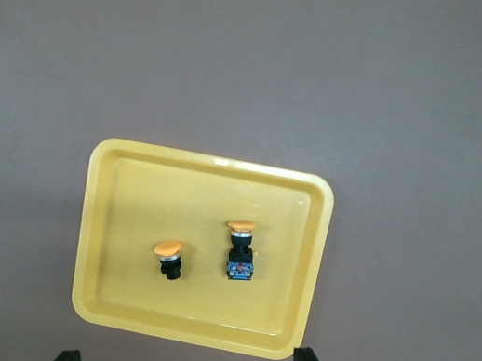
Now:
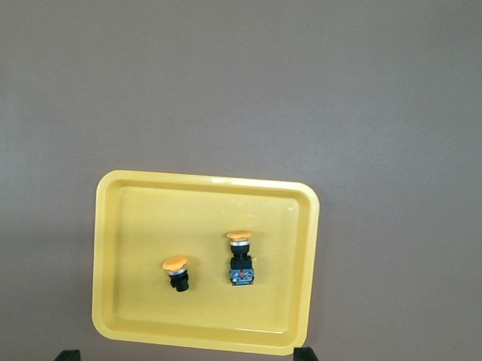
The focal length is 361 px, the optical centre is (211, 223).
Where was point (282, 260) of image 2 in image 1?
[285, 257]
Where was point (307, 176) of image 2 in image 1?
[323, 169]
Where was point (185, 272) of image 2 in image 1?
[178, 259]
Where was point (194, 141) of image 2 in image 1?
[203, 116]
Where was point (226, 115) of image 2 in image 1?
[242, 91]
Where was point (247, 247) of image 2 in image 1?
[250, 239]
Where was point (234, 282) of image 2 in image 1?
[231, 276]
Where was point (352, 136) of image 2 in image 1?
[378, 130]
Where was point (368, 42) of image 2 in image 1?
[410, 25]
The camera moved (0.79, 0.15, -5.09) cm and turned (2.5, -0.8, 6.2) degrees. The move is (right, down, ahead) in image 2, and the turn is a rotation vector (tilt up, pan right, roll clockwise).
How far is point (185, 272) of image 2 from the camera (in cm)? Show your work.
Same point in image 1: (178, 259)
Lens distortion: small
With the camera's turn undone = (178, 259) rotated by (-2.5, 0.8, -6.2) degrees = (188, 278)
Parallax in y = 278 - 272 = 6 px, too small to triangulate
Depth by eye: about 55.1 cm
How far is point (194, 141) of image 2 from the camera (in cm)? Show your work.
Same point in image 1: (203, 116)
Lens distortion: small
With the camera's turn undone = (203, 116) rotated by (-2.5, 0.8, -6.2) degrees = (198, 134)
Parallax in y = 134 - 141 = -7 px, too small to triangulate
Depth by eye: about 55.4 cm
